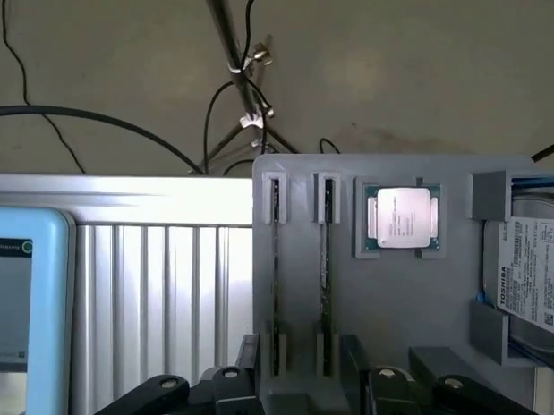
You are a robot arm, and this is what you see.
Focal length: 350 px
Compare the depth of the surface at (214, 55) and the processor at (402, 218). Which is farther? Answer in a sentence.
Between the surface at (214, 55) and the processor at (402, 218), the one lying at greater depth is the surface at (214, 55).
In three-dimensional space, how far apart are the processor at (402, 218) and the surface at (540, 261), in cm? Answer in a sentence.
The distance separating the processor at (402, 218) and the surface at (540, 261) is roughly 8.1cm.
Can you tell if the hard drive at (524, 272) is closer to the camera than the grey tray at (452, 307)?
yes
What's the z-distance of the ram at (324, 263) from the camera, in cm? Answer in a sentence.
The ram at (324, 263) appears at a camera distance of 24.9cm.
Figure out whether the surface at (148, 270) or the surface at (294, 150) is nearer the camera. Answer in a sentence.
Weighing the surface at (294, 150) against the surface at (148, 270) for camera distance, the nearer is the surface at (148, 270).
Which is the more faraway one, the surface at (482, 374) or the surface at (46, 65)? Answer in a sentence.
Looking at the surface at (482, 374) and the surface at (46, 65), the one further back is the surface at (46, 65).
